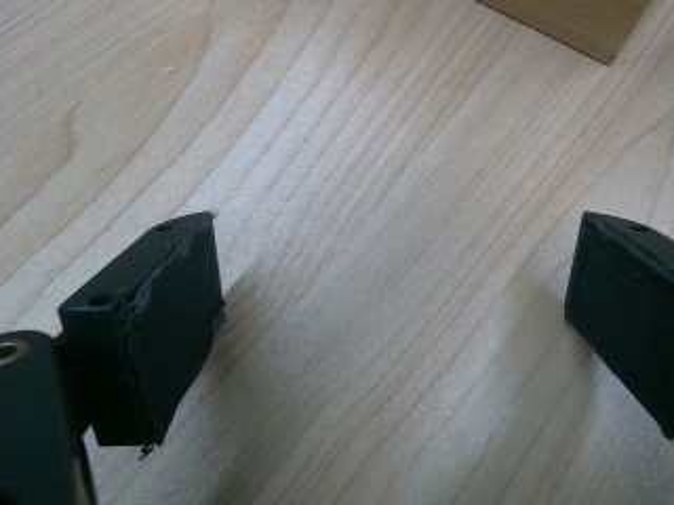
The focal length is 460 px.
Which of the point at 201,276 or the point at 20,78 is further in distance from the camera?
the point at 20,78

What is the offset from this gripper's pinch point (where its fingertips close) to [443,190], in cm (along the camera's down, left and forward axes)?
(-1.8, -1.1, 0.2)

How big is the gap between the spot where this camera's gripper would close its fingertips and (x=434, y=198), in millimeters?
17

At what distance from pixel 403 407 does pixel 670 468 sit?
0.174 feet

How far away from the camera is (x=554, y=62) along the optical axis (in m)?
0.129

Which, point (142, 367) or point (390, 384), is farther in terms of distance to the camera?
point (390, 384)

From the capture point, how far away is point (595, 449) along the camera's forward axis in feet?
0.285

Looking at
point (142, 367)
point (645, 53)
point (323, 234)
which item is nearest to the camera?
point (142, 367)

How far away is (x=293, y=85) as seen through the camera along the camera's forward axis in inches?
5.08

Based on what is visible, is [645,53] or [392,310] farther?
[645,53]

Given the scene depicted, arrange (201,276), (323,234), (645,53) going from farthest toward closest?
(645,53) → (323,234) → (201,276)

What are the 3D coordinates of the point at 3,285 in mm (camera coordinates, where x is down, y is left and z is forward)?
(7, 76, 108)

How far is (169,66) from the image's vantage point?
134 millimetres

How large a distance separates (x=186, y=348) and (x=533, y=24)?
13.1 cm

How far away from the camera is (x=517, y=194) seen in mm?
112

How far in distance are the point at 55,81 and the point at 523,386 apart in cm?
14.7

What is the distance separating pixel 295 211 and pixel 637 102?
100 mm

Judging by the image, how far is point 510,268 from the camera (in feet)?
0.340

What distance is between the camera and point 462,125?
0.121 m

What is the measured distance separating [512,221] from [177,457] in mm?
89

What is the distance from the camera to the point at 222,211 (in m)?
0.113

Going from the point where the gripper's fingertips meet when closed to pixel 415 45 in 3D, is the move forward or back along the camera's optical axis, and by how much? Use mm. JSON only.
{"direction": "forward", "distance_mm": 23}

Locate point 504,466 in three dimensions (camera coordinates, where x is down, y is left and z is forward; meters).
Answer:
(0.042, -0.033, 0.087)

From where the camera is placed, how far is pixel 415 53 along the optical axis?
0.434 feet

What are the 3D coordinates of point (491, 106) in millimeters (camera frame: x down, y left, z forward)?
(-40, -43, 123)

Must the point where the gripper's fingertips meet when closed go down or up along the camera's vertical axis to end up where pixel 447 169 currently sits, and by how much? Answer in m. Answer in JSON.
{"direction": "up", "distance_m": 0.023}

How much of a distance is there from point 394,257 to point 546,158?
4.9cm
